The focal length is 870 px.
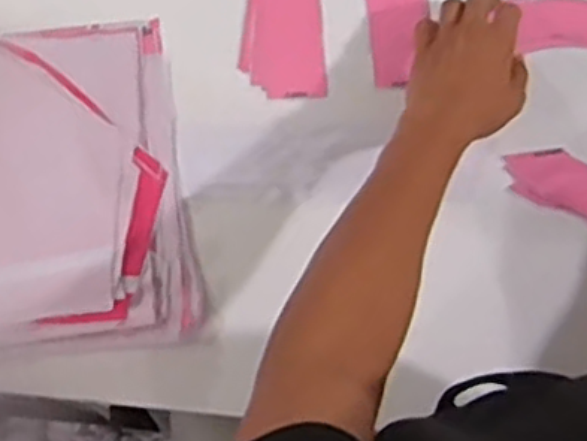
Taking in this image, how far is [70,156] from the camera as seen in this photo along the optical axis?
0.701 m

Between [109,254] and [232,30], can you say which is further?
[232,30]

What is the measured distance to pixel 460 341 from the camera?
27.29 inches

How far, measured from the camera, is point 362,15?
2.485ft

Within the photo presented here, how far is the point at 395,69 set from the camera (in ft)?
2.434

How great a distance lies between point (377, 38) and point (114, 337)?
1.109ft

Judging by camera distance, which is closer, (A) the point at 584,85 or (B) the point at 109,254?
(B) the point at 109,254

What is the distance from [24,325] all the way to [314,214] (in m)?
0.244

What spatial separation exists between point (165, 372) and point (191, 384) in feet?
0.075

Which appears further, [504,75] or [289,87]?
[289,87]

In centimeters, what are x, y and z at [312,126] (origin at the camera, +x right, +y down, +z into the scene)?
(1.6, -8.0, 73.5)

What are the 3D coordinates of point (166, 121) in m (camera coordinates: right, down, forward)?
(-0.108, -0.083, 0.724)

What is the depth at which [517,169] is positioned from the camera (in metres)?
0.728

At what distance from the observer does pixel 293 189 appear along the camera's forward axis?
0.715 metres

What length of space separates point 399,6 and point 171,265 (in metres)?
0.300

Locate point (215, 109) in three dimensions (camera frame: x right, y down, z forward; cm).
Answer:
(-6.7, -9.4, 73.4)

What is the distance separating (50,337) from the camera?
0.648 metres

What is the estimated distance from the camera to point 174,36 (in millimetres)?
751

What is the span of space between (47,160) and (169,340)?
0.180 m

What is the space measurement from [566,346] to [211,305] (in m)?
0.283

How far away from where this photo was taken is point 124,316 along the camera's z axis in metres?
0.653
